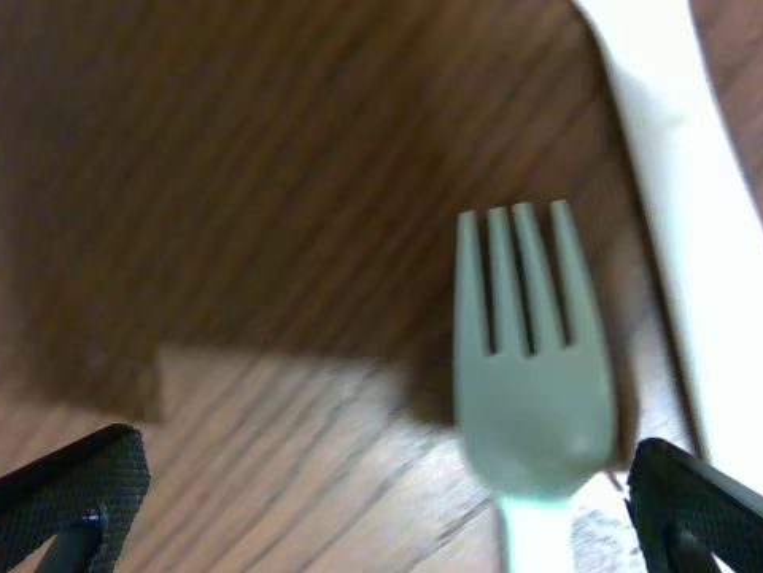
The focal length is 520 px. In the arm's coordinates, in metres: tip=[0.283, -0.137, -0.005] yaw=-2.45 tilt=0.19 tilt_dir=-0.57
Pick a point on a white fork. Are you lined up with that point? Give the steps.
White fork: pixel (534, 398)
Spot straight below the gripper: (384, 449)
Offset right in the picture: about 0.025 m
Offset up in the picture: about 0.018 m
Picture right, in the arm's axes = (cos(yaw), sin(yaw)) = (cos(-2.45), sin(-2.45)) = (-0.770, -0.638)
Picture up, in the arm's axes = (-sin(yaw), cos(yaw)) = (0.638, -0.770)
Move = offset right * picture right + offset up * picture up = 0.025 * (-0.770, -0.638) + 0.018 * (0.638, -0.770) = (-0.008, -0.030) m
Target = tip + move = (0.283, -0.137) + (-0.008, -0.030) = (0.275, -0.167) m
Distance to move = sqrt((-0.008)^2 + (-0.030)^2) = 0.031 m
Lined up (within 0.02 m)? 0.031 >= 0.02, so no
